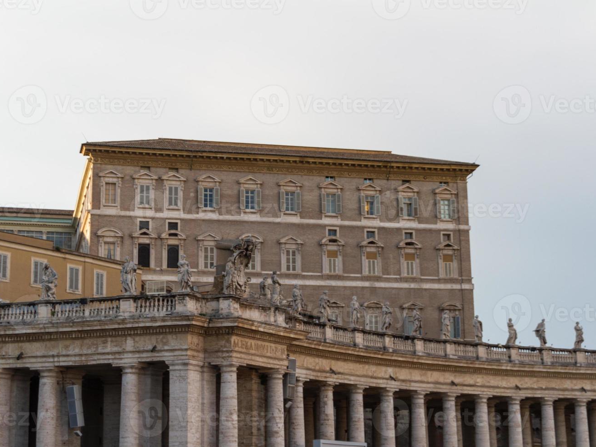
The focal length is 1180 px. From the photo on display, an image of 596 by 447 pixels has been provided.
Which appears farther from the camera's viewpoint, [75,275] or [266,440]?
[75,275]

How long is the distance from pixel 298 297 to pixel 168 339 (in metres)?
13.7

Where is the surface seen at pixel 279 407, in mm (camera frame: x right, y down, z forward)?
(-829, 8363, 53846)

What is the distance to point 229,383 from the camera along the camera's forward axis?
166 feet

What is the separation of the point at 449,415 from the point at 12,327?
97.6 feet

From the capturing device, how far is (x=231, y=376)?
50.6 m

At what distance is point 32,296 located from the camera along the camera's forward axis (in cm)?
6704

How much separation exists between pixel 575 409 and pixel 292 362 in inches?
1191

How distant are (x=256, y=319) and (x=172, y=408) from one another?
5791 millimetres

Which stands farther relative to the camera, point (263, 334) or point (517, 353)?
point (517, 353)

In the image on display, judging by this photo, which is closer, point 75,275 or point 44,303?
point 44,303

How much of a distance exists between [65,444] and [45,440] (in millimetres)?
1203

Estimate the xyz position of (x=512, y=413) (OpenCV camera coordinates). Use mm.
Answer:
(13689, 12134, 75461)

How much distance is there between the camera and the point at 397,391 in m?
69.0

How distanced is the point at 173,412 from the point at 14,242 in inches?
849

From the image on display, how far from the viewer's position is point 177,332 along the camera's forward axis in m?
50.0

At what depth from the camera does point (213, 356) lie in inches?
2002

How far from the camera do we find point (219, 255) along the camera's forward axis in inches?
2176

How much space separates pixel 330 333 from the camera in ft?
205

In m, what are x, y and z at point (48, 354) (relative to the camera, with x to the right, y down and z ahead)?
(-10.87, 5.70, 51.56)

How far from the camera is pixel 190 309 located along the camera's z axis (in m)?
50.3
